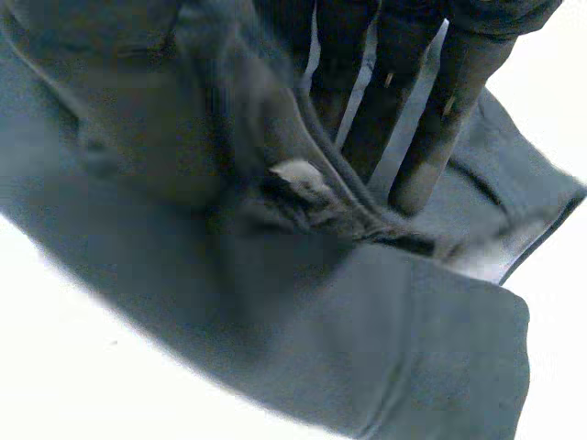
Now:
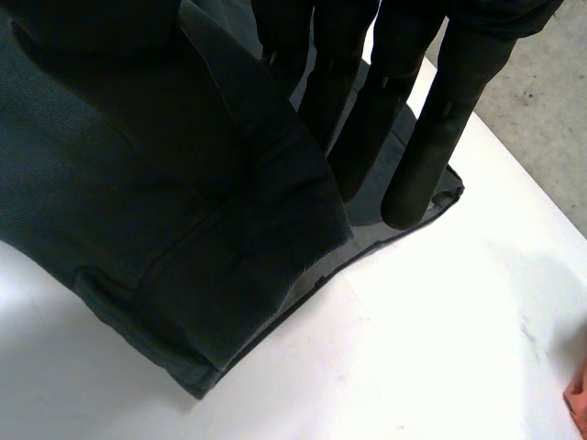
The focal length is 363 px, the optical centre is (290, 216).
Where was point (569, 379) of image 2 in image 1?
out of view
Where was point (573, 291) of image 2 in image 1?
out of view
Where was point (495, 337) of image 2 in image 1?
out of view
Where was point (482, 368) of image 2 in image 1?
out of view
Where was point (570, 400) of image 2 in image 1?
out of view
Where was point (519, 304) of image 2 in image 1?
out of view
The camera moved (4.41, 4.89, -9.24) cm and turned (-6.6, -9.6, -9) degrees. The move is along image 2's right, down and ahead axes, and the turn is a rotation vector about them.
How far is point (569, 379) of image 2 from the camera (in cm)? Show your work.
In image 1: out of view, so can't triangulate
Depth by eye ≈ 31.9 cm
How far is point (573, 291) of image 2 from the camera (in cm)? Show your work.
In image 1: out of view, so can't triangulate
Depth by eye ≈ 43.3 cm
